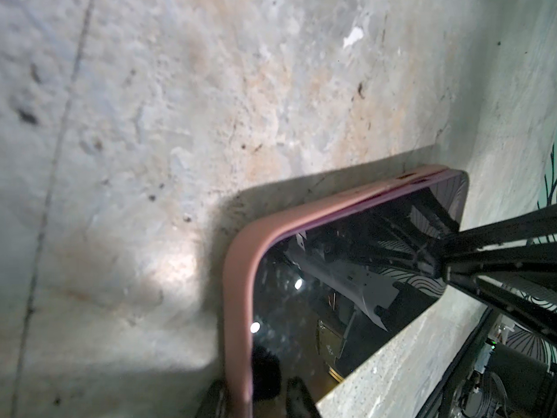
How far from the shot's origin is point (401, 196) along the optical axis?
0.12m

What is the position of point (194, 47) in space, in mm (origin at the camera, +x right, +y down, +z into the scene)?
(-19, -33, 65)

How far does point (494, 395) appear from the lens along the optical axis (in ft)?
1.18

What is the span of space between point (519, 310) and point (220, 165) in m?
0.16

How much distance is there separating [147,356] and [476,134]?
23.6 centimetres

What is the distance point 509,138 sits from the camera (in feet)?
0.93

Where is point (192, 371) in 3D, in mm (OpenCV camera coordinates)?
(-25, 44, 83)

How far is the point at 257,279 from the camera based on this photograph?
0.08 m

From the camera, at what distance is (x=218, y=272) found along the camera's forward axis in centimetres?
8.3

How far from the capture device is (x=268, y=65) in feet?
0.27

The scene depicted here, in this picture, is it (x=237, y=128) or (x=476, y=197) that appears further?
(x=476, y=197)

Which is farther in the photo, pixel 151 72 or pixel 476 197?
pixel 476 197

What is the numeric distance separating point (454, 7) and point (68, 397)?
0.20m

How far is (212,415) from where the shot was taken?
0.242 feet

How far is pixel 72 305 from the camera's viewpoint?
5.8cm

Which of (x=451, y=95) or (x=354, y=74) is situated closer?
(x=354, y=74)

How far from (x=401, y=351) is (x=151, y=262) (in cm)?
19.9

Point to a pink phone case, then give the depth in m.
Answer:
(237, 315), 0.080 m
